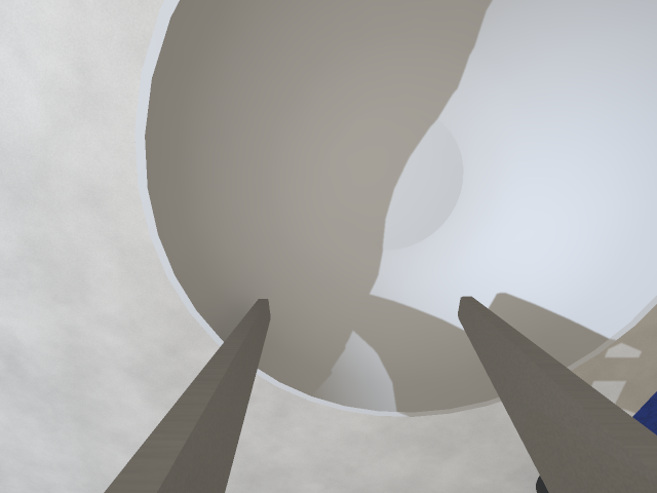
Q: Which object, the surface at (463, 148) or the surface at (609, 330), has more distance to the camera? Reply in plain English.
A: Looks like the surface at (463, 148).
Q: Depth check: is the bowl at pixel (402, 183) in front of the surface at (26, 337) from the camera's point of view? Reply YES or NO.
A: YES
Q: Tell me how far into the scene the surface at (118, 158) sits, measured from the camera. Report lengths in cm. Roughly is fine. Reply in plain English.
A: About 15 cm from the camera.
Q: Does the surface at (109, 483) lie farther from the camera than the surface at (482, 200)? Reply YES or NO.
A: YES
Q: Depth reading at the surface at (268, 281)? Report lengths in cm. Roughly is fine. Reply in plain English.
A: Around 14 cm.
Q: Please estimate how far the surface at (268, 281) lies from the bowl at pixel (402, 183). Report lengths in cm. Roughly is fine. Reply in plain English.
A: ~9 cm
